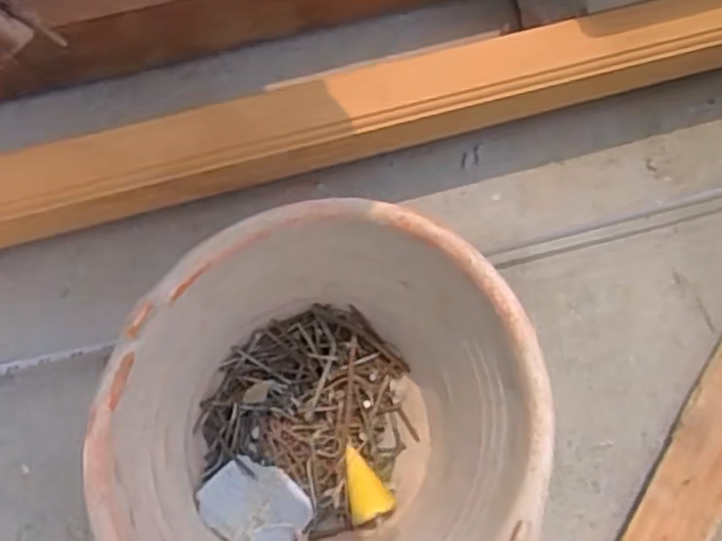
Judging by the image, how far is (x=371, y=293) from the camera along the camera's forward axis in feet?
2.122

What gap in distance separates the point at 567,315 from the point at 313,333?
0.726 feet

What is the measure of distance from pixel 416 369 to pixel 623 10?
0.339m

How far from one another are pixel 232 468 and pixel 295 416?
2.57 inches

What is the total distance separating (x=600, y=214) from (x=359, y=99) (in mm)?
266

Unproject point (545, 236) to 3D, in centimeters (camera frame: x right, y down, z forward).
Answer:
(16.5, -3.2, 74.4)

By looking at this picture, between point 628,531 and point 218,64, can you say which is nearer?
point 628,531

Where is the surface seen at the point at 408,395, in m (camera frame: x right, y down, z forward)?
(0.039, 0.102, 0.697)

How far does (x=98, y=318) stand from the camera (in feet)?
2.231

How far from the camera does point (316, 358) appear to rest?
2.228 feet

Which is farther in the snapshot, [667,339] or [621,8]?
[667,339]

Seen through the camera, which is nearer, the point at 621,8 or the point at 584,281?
the point at 621,8

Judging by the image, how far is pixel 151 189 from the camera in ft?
2.090

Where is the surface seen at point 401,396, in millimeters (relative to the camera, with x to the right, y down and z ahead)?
(33, 103, 696)

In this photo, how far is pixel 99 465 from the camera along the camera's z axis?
1.610ft

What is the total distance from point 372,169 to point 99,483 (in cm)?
38.2

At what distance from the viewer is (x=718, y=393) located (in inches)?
27.88

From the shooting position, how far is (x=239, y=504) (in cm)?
62.2

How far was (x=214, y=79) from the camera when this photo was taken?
768 millimetres

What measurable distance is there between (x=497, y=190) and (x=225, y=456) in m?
0.332

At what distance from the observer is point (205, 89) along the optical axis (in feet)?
2.514
